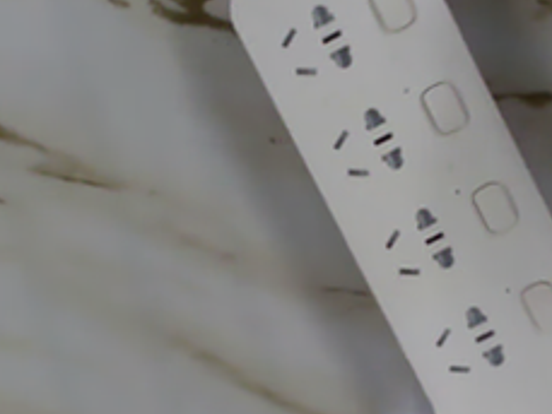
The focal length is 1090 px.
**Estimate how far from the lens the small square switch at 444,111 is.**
40.2 centimetres.

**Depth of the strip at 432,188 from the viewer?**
Its depth is about 40.6 centimetres.

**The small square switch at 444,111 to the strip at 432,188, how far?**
I get 2.9 centimetres.

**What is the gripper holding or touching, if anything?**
The gripper isn't in view, so it can't be seen holding or touching anything.

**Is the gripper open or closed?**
Can't tell; no gripper is visible.

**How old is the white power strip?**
Can't tell from the photo.

